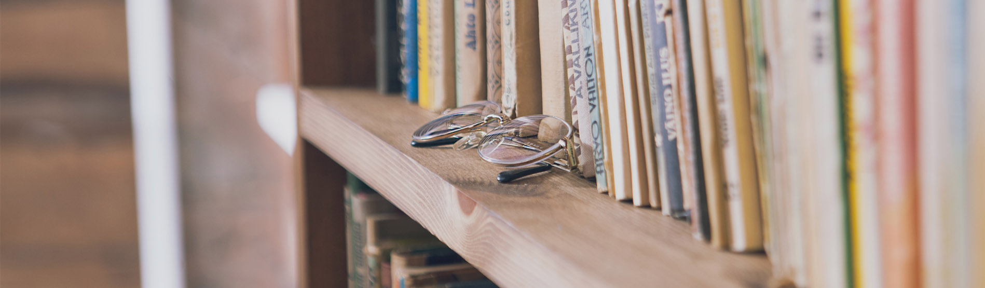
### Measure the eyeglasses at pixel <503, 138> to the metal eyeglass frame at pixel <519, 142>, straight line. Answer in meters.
They're about 0.017 metres apart.

